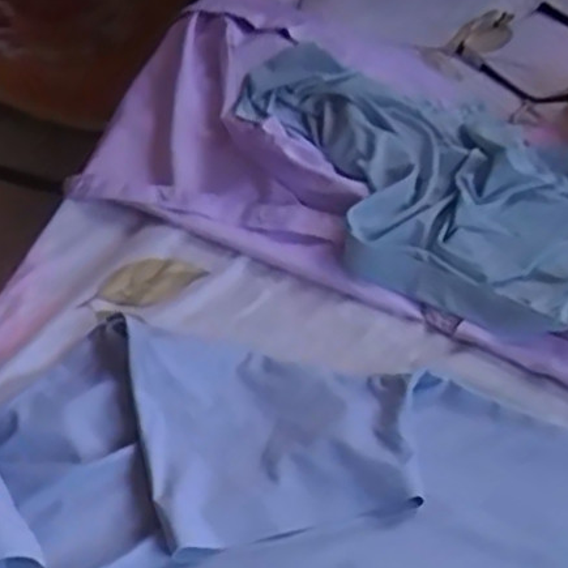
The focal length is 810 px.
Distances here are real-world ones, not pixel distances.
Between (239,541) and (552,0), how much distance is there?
74.0 cm

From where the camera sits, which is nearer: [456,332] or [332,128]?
[456,332]

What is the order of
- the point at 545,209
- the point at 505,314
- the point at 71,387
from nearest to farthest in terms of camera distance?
the point at 71,387 < the point at 505,314 < the point at 545,209

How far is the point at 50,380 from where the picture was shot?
55.6 cm

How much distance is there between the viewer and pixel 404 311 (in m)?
0.648

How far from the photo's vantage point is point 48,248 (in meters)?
0.650

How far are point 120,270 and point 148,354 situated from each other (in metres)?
0.098

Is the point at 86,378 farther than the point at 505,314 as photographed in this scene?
No

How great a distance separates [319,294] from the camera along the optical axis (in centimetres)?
65.2

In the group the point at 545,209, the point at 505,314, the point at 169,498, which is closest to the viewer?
the point at 169,498

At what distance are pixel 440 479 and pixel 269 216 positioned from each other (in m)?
0.269

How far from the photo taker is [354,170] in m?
0.708

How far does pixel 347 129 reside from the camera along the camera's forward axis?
2.461 ft

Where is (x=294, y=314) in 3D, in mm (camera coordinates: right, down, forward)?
(7, 25, 638)

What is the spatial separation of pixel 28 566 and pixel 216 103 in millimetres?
467

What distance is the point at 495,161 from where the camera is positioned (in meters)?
0.719

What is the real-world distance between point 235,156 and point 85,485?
33.7 cm

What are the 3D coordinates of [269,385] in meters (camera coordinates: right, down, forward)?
(-0.011, 0.073, 0.577)

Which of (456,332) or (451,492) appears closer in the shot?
(451,492)

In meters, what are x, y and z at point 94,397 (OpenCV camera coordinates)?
(-0.132, 0.078, 0.549)

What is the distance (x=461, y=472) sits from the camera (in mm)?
553

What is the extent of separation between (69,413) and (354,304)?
0.781ft

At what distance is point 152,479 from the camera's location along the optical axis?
0.509 meters
